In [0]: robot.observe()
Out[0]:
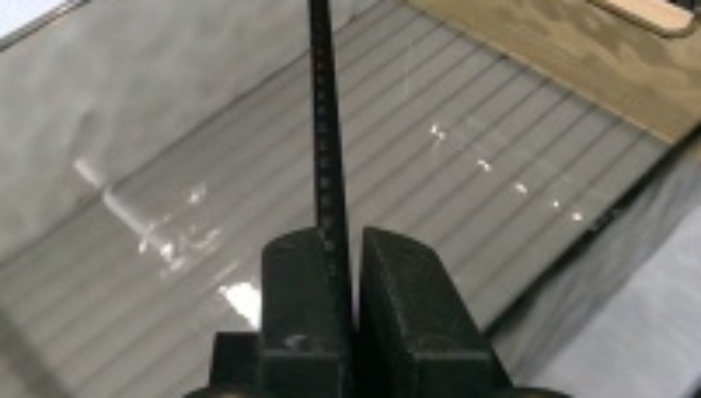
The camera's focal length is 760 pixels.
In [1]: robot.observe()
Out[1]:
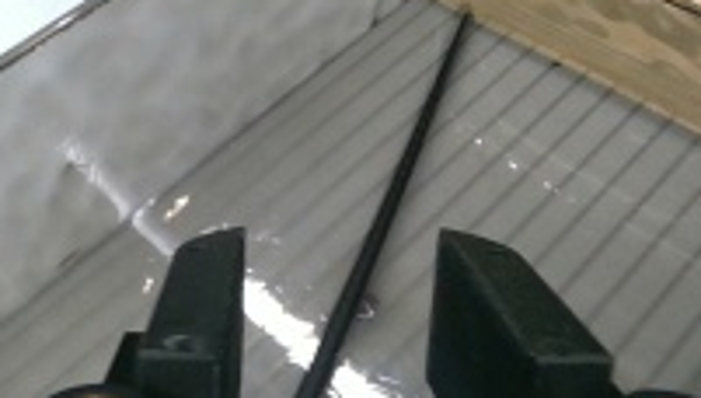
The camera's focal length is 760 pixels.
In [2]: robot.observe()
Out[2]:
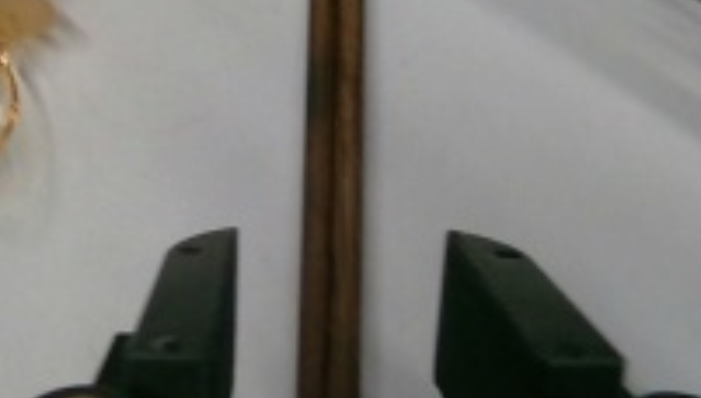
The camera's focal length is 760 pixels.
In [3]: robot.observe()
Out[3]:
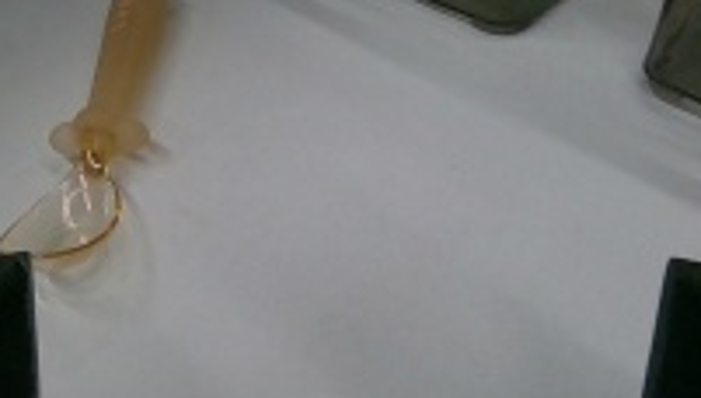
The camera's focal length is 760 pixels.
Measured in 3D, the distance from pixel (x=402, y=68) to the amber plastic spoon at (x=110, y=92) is 3 in.
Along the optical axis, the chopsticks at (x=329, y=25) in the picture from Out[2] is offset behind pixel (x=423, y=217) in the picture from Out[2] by 1 in.
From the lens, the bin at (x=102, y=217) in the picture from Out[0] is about 10 in away.
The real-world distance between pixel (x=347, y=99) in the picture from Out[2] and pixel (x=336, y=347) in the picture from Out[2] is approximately 2 in.
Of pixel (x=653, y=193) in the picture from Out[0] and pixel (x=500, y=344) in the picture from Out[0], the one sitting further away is pixel (x=653, y=193) in the picture from Out[0].
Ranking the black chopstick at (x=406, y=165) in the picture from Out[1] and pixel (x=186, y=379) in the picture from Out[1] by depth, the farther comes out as the black chopstick at (x=406, y=165) in the picture from Out[1].
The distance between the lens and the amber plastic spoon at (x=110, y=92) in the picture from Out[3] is 8 in.
